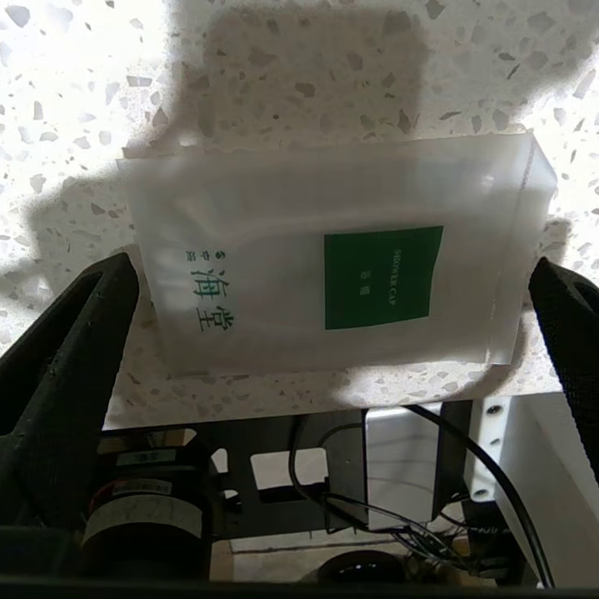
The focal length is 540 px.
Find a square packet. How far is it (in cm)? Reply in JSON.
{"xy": [340, 265], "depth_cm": 13.2}
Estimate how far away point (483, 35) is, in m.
0.11
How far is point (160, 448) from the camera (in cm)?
37.6
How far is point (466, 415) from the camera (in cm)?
37.9
